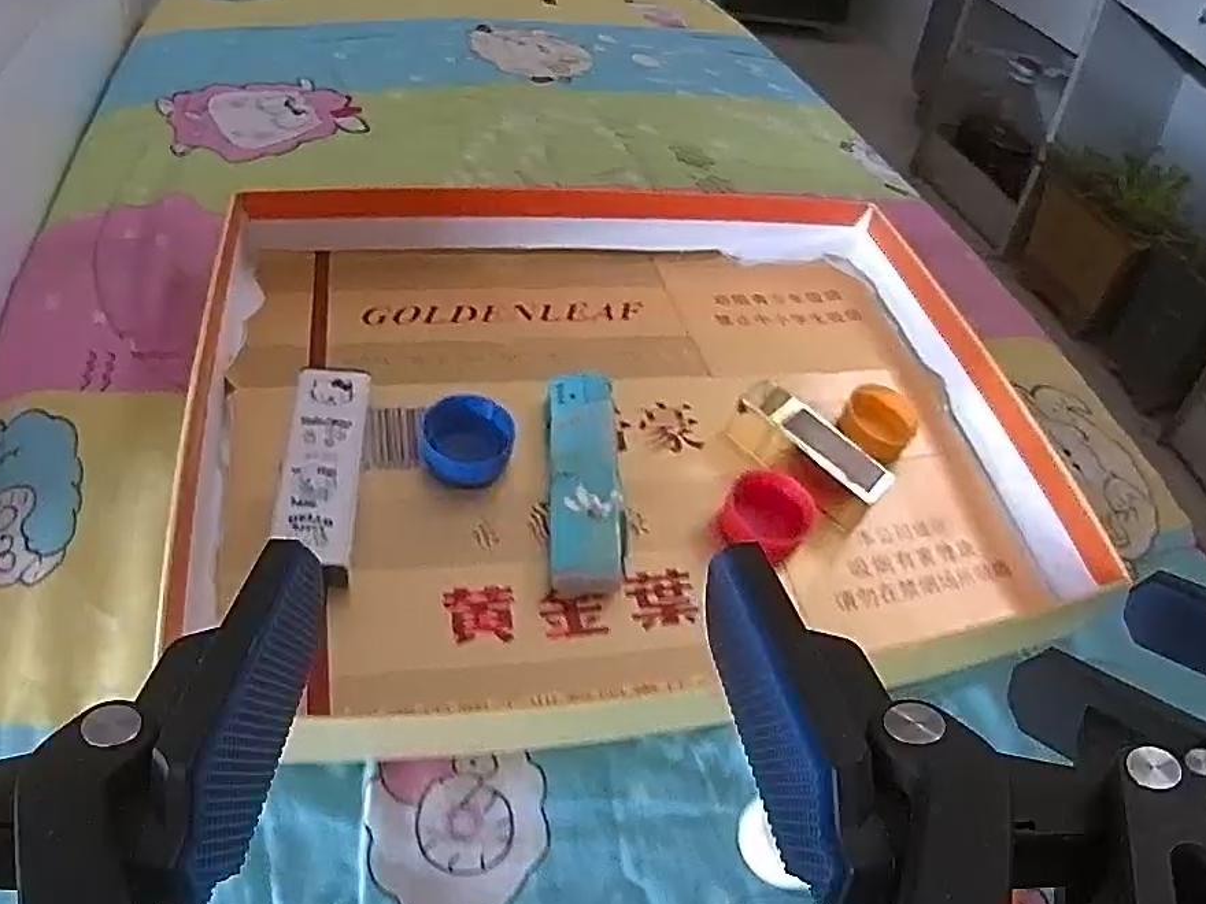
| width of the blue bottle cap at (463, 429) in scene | 3.1 cm |
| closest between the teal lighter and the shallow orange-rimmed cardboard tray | the teal lighter |
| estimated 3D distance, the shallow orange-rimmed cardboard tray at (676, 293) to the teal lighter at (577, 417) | 10.7 cm |
